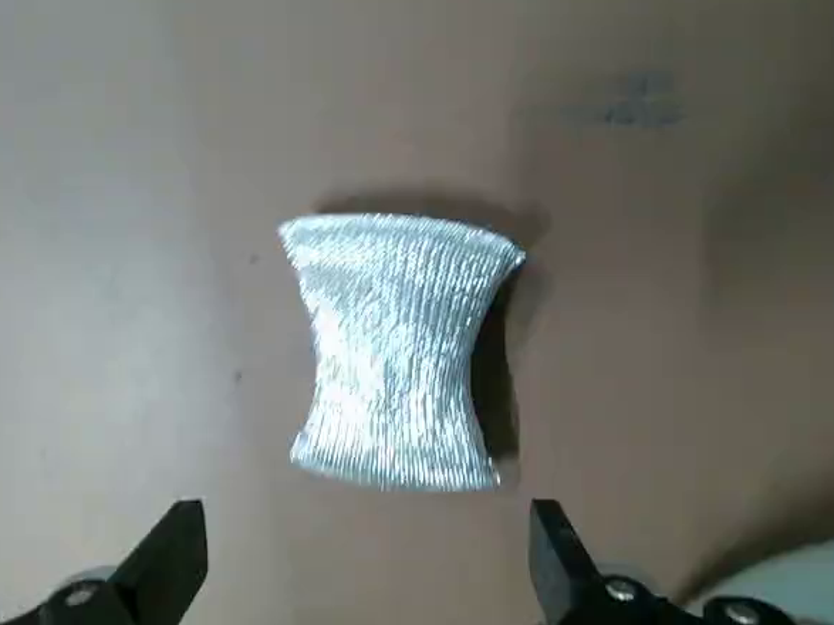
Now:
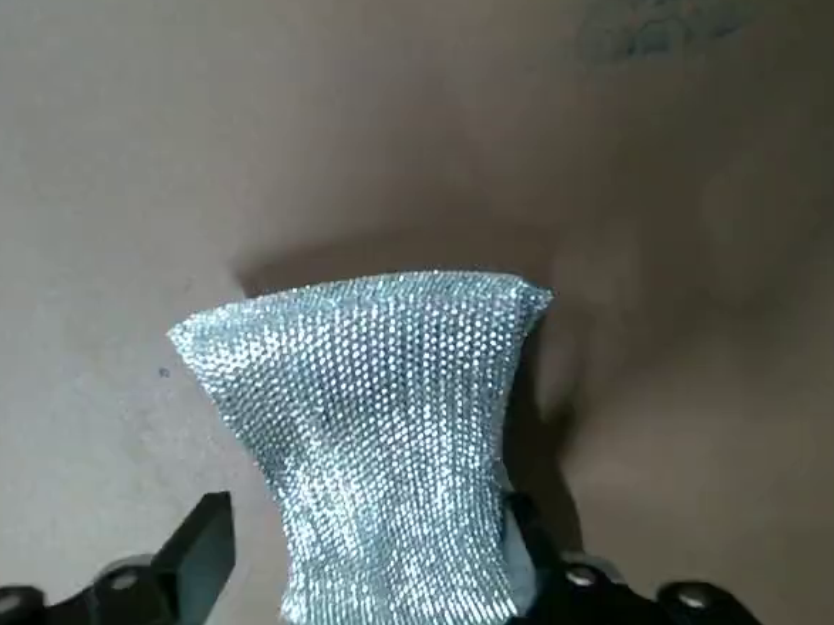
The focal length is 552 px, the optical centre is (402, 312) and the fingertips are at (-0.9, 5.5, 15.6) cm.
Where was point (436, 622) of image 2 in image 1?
[420, 477]
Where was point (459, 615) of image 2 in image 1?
[438, 474]
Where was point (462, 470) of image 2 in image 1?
[446, 355]
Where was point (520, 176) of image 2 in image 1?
[519, 180]
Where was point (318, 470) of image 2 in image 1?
[351, 335]
